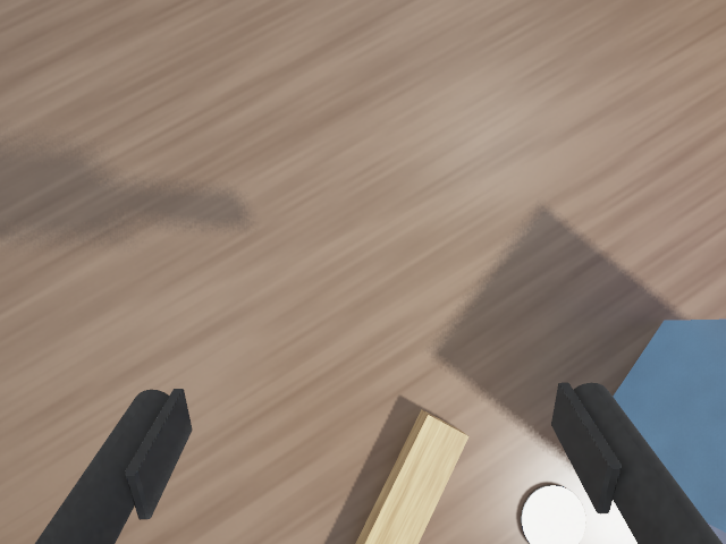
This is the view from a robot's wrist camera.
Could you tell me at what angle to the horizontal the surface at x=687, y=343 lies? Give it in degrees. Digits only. 90
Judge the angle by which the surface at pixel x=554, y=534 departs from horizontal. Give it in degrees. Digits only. 0
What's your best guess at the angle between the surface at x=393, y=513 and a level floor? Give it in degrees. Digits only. 0
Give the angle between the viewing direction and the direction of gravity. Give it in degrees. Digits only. 8
